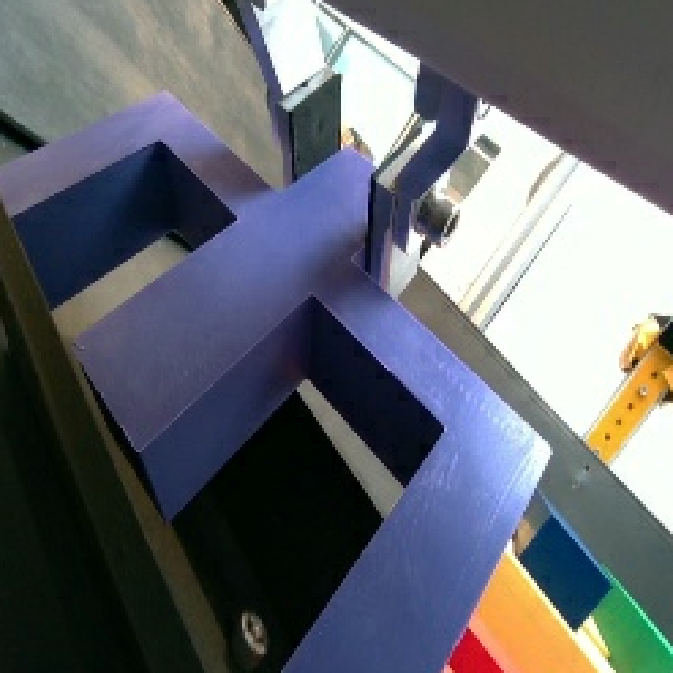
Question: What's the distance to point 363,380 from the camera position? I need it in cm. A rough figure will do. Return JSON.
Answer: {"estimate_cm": 11}

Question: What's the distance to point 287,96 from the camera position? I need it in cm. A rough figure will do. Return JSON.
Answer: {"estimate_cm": 13}

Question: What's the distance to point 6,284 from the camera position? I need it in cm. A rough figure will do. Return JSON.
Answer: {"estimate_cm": 9}

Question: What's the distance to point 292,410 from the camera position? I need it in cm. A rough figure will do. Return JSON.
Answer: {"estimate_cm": 15}

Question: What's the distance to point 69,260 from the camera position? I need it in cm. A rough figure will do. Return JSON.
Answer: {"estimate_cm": 13}

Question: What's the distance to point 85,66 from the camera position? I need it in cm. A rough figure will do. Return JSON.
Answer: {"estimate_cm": 27}

